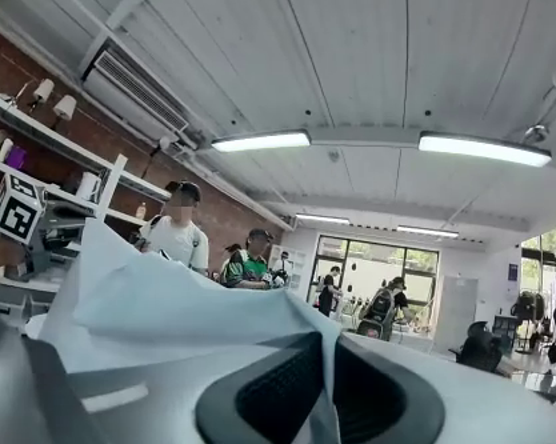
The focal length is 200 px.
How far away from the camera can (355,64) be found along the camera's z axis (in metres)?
1.281

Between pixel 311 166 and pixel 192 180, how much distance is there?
2.086 m

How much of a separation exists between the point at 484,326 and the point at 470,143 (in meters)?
1.658

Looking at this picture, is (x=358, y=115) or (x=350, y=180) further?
(x=350, y=180)

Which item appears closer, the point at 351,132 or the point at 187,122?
the point at 351,132

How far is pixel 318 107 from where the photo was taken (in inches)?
73.35

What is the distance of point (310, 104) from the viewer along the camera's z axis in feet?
6.111

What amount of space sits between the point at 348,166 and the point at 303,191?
1.462 meters

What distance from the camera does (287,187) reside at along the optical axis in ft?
13.424

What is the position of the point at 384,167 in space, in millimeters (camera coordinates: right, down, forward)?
(1396, -767, 2416)

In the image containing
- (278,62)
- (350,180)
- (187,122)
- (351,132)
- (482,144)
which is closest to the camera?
(482,144)

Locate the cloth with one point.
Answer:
(159, 306)

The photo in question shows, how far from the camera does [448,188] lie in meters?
2.237

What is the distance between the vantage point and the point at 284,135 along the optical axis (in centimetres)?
187.3

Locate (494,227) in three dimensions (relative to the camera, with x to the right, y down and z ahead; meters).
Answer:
(3.752, 0.017, 2.282)

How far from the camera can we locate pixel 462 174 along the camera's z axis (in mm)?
1850

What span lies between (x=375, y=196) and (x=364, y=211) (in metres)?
0.395

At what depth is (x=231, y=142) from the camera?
2232 millimetres
